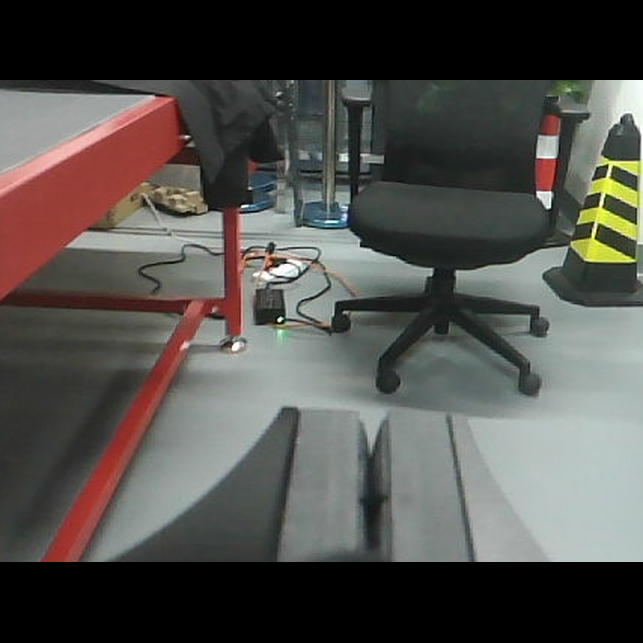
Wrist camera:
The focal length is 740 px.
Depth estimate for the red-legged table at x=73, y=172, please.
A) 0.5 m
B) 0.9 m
B
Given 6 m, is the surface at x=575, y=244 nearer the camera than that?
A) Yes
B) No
A
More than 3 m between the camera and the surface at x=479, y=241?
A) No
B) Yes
A
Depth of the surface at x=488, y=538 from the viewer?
0.1 m
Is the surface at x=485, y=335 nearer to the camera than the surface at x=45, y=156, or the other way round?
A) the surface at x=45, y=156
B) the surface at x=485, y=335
A
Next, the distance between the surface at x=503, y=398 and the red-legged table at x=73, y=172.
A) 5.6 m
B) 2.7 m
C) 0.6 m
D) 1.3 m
D
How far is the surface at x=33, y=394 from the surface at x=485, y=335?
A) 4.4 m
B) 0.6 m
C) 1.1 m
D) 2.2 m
C
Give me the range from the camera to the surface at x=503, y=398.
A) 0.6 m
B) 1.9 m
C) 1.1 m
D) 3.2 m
B
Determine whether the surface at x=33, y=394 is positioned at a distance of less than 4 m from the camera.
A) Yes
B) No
A
